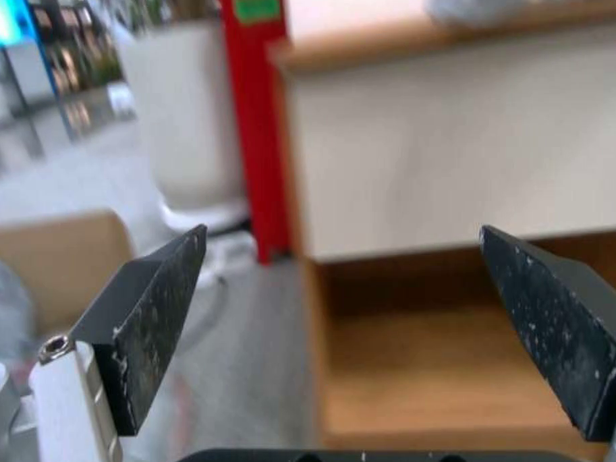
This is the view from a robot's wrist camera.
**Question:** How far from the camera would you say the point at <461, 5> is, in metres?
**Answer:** 0.24 m

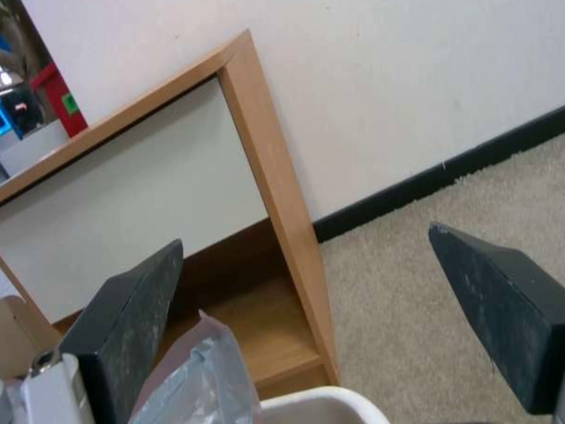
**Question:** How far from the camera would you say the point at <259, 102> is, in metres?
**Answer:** 0.49 m

